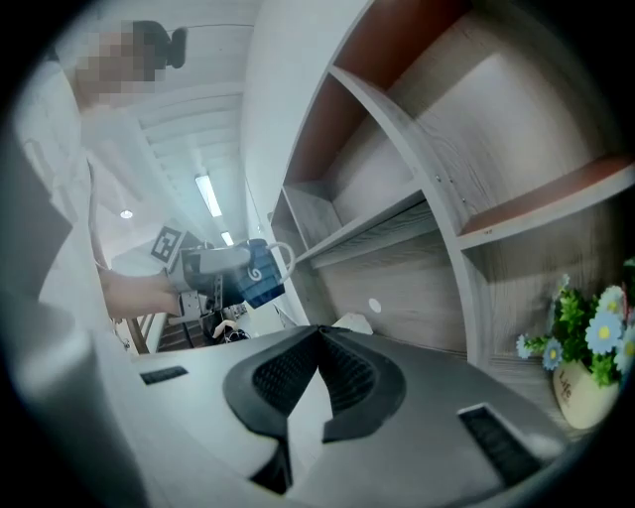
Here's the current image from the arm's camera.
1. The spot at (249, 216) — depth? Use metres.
2.41 meters.
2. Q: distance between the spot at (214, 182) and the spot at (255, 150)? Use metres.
1.59 meters.
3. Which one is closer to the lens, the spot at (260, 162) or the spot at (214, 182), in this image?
The spot at (260, 162).
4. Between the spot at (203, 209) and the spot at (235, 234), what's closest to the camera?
The spot at (203, 209).
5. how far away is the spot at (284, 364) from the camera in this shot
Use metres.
0.07 meters.
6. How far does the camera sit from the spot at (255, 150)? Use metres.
1.06 meters.
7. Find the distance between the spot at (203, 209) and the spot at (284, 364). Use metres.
3.46 meters.
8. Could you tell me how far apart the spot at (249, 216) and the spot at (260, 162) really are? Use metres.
1.57 meters.
